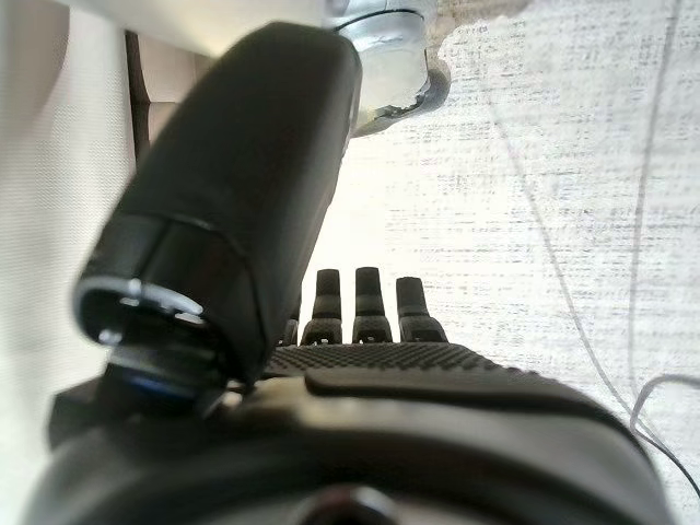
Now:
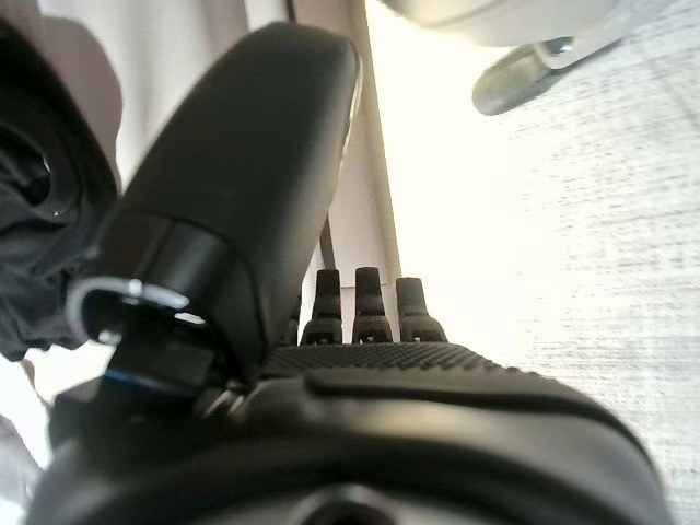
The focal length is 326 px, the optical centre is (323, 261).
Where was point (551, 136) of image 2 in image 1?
[389, 169]
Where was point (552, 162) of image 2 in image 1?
[388, 192]
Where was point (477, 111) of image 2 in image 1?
hidden
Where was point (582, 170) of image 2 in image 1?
[408, 203]
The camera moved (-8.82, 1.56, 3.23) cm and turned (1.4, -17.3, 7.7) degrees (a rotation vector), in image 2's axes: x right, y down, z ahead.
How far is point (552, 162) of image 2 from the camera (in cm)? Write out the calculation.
In image 1: (388, 192)
Lens distortion: small
Without the rotation = (388, 192) rotated by (-1.4, 17.3, -7.7) degrees = (489, 177)
Disparity in x = 489 - 552 = -63 px
Pixels from centre = 489 - 323 = 166 px
Depth = (focal length * move right - pixels from centre * move ahead) / disparity = (326 * (-8.82) - 166 * 3.23) / (-63) = (-2875.32 - 536.18) / (-63) = -3411.5 / (-63) = 54.2 cm
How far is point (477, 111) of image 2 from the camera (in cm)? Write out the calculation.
In image 1: hidden, so can't triangulate
Estimated depth ~ 57.1 cm
